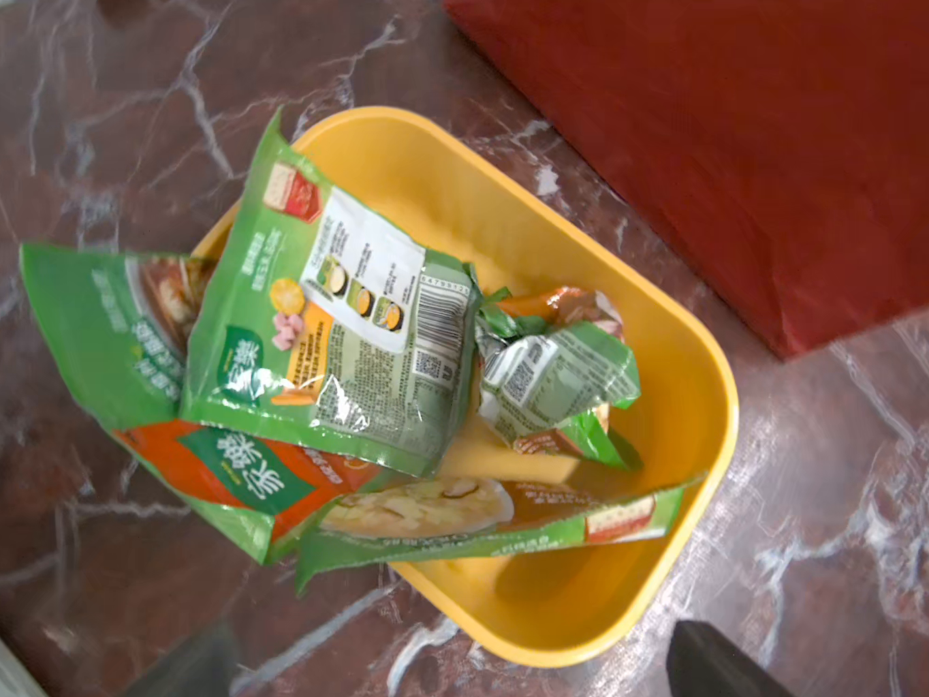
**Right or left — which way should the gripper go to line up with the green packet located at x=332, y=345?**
left

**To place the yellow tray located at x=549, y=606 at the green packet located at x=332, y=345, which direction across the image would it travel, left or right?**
left

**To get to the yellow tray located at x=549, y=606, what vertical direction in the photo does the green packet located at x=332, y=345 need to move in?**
down

